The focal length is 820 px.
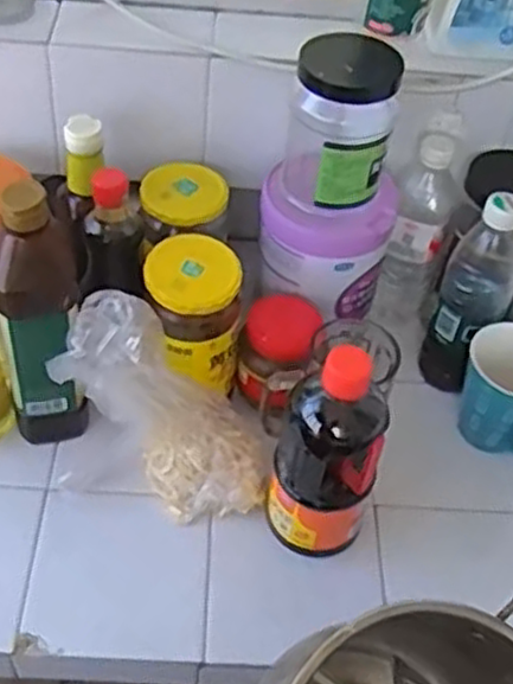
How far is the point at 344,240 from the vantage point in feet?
2.479

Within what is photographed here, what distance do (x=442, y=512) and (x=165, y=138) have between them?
0.454 meters

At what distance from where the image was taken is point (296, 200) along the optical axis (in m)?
0.753

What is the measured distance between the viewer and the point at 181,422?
0.739 metres

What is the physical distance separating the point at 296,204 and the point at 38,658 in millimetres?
444

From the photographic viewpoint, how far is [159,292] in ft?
2.263

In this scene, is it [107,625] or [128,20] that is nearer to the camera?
[107,625]

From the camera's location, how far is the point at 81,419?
782 mm

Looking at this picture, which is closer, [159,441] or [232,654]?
[232,654]

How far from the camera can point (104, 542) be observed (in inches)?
28.46

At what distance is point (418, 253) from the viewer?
0.832 meters

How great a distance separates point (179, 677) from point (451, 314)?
0.408m

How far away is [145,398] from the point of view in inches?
28.89

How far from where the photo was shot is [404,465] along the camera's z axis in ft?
2.710

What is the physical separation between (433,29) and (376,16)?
64mm

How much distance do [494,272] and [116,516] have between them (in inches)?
16.28

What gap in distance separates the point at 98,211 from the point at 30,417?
0.672ft

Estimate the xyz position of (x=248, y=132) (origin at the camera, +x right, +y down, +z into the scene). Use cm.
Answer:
(-0.8, -20.6, 80.0)

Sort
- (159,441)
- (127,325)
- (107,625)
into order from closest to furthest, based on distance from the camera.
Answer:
(127,325) → (107,625) → (159,441)

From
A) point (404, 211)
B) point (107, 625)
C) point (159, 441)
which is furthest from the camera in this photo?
point (404, 211)

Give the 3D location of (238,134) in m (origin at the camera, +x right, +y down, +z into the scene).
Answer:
(-0.018, -0.205, 0.803)

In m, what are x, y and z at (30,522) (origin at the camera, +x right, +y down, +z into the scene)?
(-0.201, 0.160, 0.726)

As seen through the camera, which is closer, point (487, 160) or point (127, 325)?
point (127, 325)
